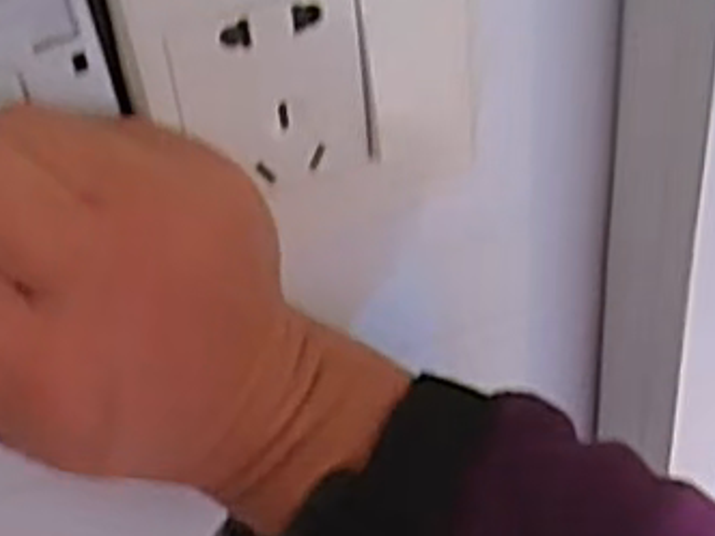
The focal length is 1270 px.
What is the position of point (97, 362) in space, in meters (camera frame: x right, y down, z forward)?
(-0.053, 0.019, 0.257)

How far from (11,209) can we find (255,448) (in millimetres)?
81

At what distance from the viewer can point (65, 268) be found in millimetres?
251

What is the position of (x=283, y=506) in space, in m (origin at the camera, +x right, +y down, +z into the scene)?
(-0.018, 0.056, 0.298)

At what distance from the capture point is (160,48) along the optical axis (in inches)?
11.01

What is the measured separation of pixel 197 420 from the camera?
0.923ft

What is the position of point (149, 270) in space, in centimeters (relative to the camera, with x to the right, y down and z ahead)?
(-4.3, 0.0, 26.1)

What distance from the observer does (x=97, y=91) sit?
0.941 feet

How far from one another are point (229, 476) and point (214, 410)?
0.065 feet

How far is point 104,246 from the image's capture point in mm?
253

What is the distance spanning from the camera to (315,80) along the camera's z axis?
29.9 cm

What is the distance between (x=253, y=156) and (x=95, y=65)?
4.2 centimetres

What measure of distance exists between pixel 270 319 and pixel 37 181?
7.1 cm

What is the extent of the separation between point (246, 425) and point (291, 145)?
68 mm

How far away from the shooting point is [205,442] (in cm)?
28.6

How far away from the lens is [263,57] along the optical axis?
29.1cm

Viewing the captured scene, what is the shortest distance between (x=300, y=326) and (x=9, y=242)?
0.278 ft

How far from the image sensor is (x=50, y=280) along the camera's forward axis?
250 millimetres
